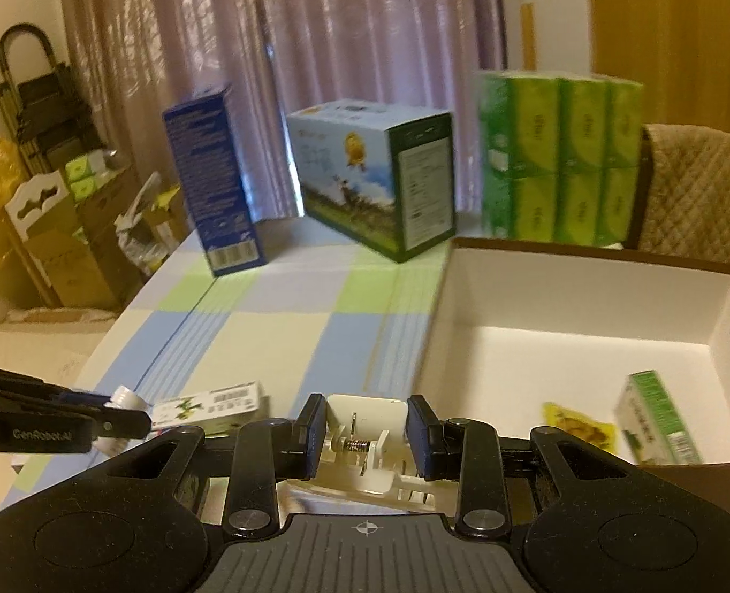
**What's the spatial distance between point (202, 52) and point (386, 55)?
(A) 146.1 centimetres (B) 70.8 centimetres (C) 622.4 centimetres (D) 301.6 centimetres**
(B)

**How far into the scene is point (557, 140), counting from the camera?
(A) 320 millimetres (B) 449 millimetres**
(B)

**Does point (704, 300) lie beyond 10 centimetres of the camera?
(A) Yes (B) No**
(A)

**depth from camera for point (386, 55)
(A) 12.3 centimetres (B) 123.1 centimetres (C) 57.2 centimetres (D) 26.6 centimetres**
(B)

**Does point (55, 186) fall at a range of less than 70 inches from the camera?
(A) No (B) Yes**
(B)

